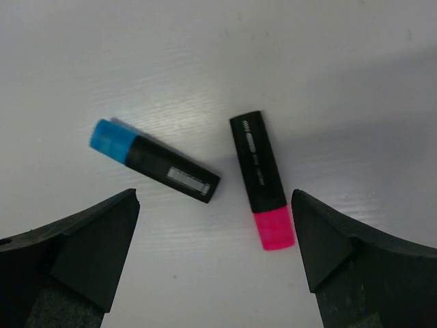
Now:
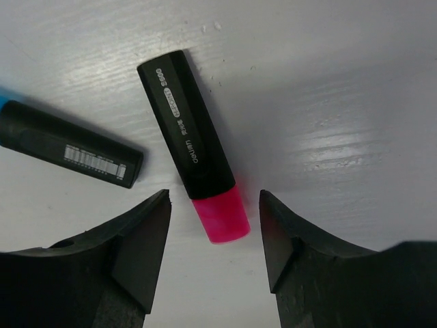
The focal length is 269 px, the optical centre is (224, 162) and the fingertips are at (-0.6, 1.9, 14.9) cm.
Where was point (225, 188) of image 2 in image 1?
[279, 205]
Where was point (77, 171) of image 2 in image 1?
[174, 188]
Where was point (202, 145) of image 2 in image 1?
[267, 172]
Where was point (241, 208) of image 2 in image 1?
[290, 223]
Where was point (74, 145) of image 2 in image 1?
[176, 167]
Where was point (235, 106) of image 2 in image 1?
[290, 149]
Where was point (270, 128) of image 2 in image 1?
[312, 167]
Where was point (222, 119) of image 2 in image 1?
[279, 158]
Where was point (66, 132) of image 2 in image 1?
[172, 158]
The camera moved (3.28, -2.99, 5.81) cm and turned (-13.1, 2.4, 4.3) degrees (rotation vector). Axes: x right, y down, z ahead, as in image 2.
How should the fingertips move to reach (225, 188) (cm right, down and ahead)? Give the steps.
In image 1: (279, 205)
Lens distortion: small
With the camera's turn undone = (279, 205) rotated by (13.1, -2.4, -4.3) degrees = (268, 139)
Parallax in y = 139 − 188 = -49 px
Pixels from centre = 139 − 162 = -23 px
Depth = (focal length × move down − pixels from centre × move ahead) / parallax = (269 × (-2.99) − (-23) × 5.81) / (-49) = (-804.31 − (-133.63)) / (-49) = -670.68 / (-49) = 13.7 cm
Right of the camera = (x − centre x) × depth / focal length = (225 − 224) × 13.7 / 269 = 0.1 cm
Down from the camera = (y − centre y) × depth / focal length = (188 − 162) × 13.7 / 269 = 1.3 cm
Offset = (right, down, depth) − fingertips = (0.1, 1.3, 13.7) − (-0.6, 1.9, 14.9) = (0.7, -0.6, -1.2) cm
Would closing now pinch that exact spot? maybe
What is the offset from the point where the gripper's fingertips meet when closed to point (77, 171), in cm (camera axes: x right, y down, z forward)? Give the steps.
In image 1: (174, 188)
Lens distortion: small
With the camera's turn undone = (174, 188) rotated by (13.1, -2.4, -4.3) degrees = (162, 130)
Parallax in x = 162 − 77 = 85 px
Pixels from centre = 162 − 224 = -62 px
Depth = (focal length × move right − pixels from centre × move ahead) / parallax = (269 × 3.28 − (-62) × 5.81) / 85 = (882.32 − (-360.22)) / 85 = 1242.54 / 85 = 14.6 cm
Right of the camera = (x − centre x) × depth / focal length = (77 − 224) × 14.6 / 269 = -8.0 cm
Down from the camera = (y − centre y) × depth / focal length = (171 − 162) × 14.6 / 269 = 0.5 cm
Offset = (right, down, depth) − fingertips = (-8.0, 0.5, 14.6) − (-0.6, 1.9, 14.9) = (-7.4, -1.4, -0.3) cm
Would closing now pinch that exact spot? no
